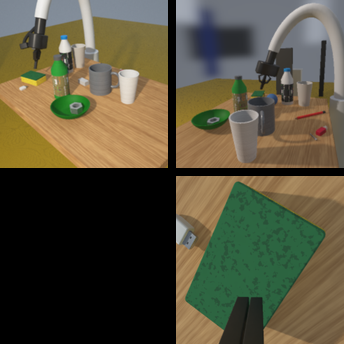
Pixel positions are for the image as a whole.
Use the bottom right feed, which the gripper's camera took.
[INFO] jaw tips to the plug forward along the gripper's pointing direction: 71 mm.
[INFO] pre-approach gripper alignment for the plug: Left by 66 mm, then up by 22 mm.
